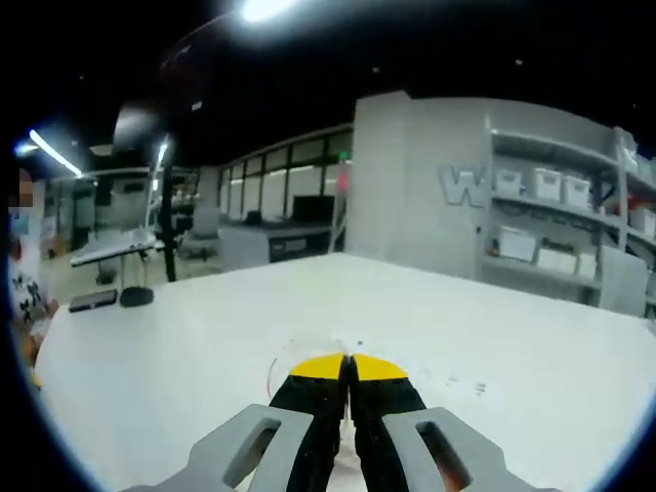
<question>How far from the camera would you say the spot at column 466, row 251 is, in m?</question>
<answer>1.931 meters</answer>
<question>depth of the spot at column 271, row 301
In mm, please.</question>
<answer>460 millimeters</answer>
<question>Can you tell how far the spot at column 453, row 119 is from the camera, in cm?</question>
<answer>212.9 centimeters</answer>
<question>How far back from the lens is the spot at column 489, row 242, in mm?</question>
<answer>1987 millimeters</answer>
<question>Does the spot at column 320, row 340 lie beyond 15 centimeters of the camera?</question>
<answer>Yes</answer>
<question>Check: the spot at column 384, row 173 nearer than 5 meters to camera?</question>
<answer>Yes</answer>
